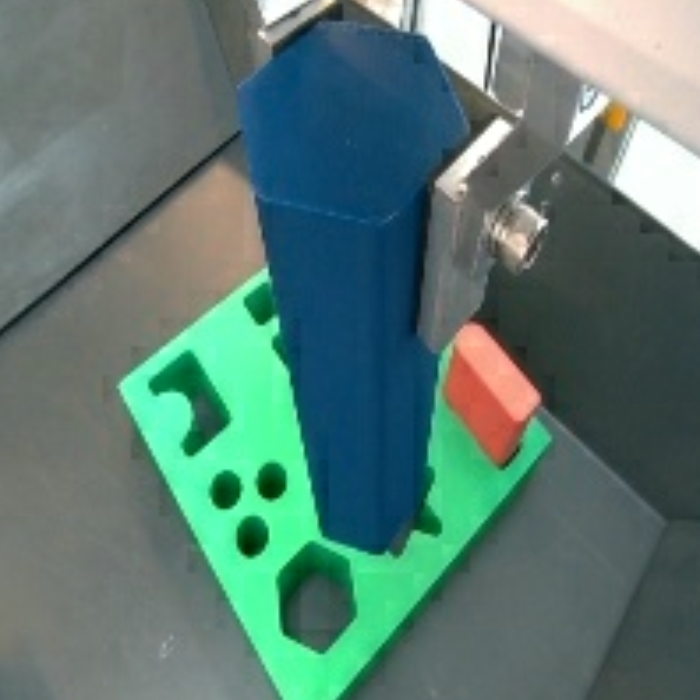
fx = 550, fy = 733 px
Q1. Which is more close to camera, point (623, 213) or point (72, 273)?
A1. Point (623, 213)

Q2. From the camera, how far is point (556, 231)?
A2. ~40.4 centimeters

Q3. How do point (684, 489) and point (376, 199) compare, which is closer to the camera?
A3. Point (376, 199)

Q4. Point (698, 397) is how far from the camera?
A4. ~37.6 centimeters

Q5. Estimate the true distance between point (556, 231) and point (684, 489).
A5. ~17.3 centimeters

